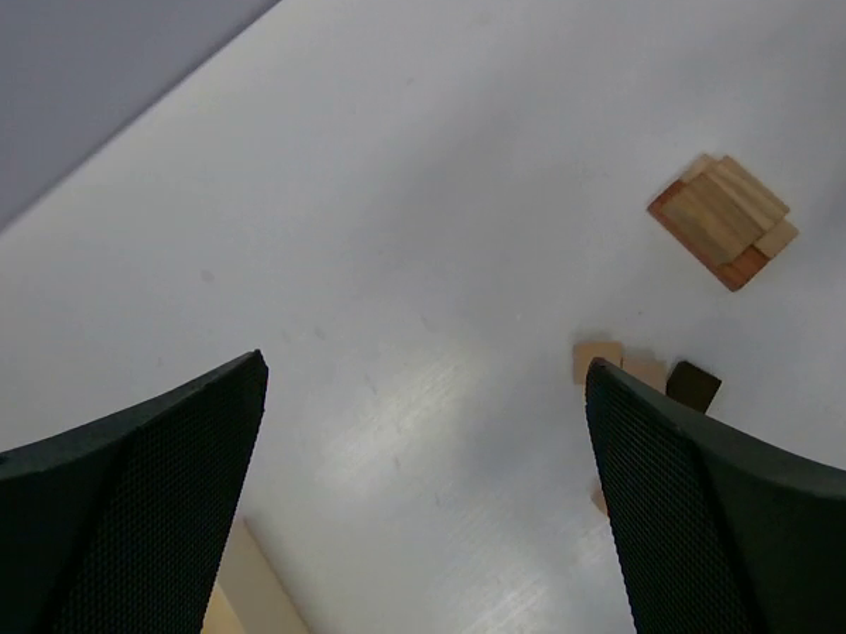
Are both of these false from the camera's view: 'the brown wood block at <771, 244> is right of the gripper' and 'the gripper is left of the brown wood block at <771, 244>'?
no
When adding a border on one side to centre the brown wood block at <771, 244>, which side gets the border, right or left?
right
